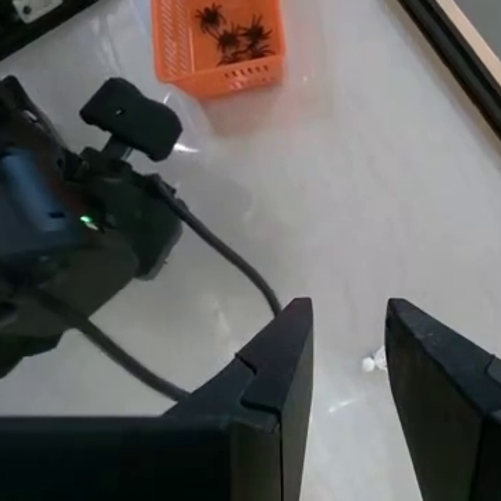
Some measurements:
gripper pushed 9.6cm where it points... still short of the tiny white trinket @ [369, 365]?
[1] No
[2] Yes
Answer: [2] Yes
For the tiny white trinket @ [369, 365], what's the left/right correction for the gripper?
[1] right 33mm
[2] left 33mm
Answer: [1] right 33mm
